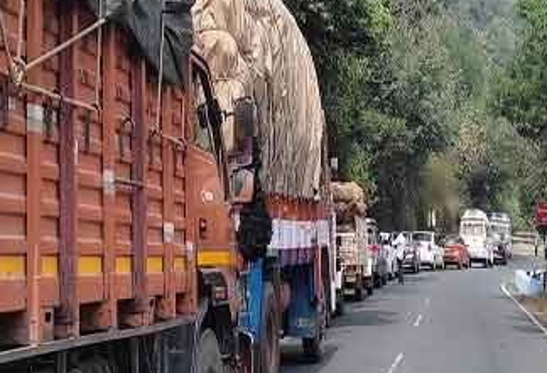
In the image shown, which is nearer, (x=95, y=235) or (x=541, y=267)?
(x=95, y=235)

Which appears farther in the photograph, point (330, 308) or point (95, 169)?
point (330, 308)

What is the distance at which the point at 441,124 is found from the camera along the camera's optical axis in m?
55.9

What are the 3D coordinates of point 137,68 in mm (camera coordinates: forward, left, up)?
(6844, 725, 631)

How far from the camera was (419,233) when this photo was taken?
64.7 meters

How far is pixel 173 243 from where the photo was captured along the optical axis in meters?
7.47

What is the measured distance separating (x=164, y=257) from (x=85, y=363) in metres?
1.24

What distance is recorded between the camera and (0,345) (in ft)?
16.4

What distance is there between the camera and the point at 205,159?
859 centimetres

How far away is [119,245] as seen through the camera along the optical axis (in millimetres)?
6387

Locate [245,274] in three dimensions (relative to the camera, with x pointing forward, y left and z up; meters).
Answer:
(12.83, 0.28, -0.88)

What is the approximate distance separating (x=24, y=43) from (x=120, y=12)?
1.11m

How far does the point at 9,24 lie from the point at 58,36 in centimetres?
59

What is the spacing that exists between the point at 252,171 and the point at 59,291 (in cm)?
449

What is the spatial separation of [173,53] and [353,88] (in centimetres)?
2263

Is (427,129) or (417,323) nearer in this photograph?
(417,323)

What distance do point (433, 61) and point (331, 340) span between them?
1284 inches

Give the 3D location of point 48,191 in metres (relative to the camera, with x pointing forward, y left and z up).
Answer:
(5.35, 0.94, -0.02)

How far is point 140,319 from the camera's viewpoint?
668 centimetres

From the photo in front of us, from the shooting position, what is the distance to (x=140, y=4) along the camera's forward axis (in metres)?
6.65

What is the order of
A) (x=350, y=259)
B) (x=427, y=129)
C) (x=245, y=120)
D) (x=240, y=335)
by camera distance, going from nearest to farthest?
(x=245, y=120), (x=240, y=335), (x=350, y=259), (x=427, y=129)

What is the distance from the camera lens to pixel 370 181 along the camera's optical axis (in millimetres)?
46091

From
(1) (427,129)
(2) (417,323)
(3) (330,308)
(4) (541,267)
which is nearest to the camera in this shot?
(3) (330,308)
